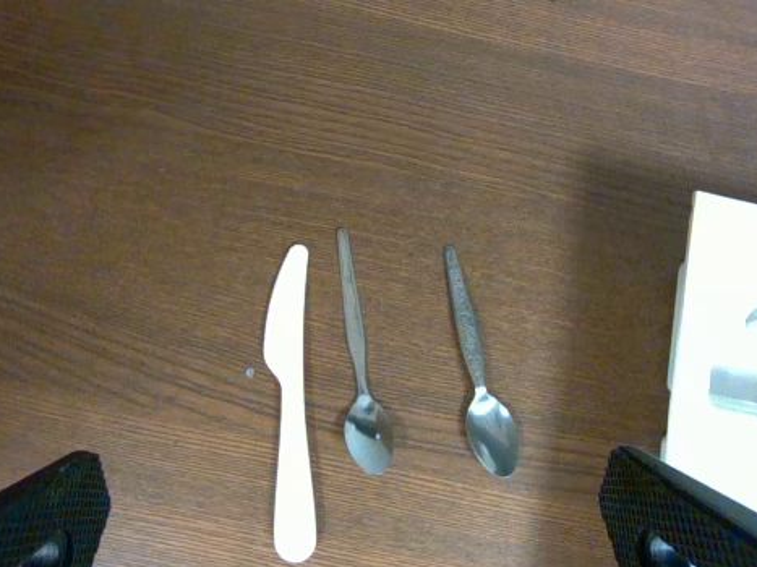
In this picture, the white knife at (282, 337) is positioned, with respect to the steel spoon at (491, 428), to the left.
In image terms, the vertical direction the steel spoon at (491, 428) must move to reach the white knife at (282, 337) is up.
